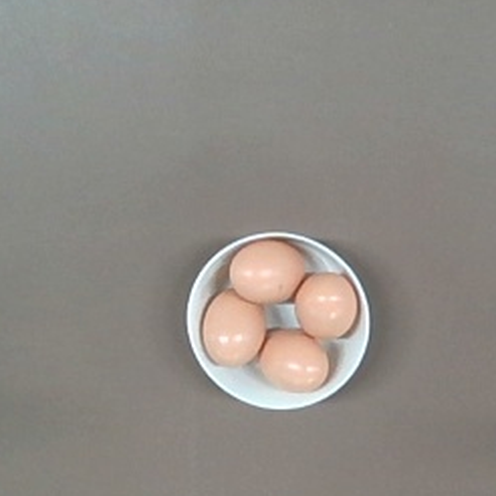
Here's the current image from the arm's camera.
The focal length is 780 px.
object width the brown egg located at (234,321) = 41 mm
